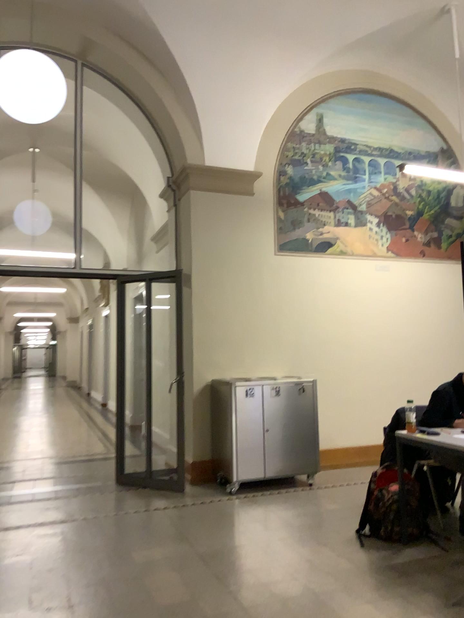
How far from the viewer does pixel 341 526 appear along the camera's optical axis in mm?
3574

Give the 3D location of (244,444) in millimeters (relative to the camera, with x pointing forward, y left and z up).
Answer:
(4668, -119, -1291)

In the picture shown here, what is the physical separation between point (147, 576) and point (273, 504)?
4.81 feet

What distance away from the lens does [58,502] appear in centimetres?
429

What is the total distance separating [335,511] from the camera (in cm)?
388

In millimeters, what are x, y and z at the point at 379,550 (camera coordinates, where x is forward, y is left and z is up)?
(3152, -911, -1525)

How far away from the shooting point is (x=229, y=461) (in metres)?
4.64

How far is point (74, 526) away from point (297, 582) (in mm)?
1772

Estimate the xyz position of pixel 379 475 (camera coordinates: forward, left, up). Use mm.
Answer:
(3633, -1050, -1227)

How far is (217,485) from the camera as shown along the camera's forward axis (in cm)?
474

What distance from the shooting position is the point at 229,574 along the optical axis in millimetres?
2855

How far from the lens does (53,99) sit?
3.50 metres

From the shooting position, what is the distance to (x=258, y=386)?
4762mm

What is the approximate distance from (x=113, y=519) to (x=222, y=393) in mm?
1545

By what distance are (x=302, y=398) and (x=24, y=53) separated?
368 cm

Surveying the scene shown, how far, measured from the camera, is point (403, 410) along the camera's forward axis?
386cm
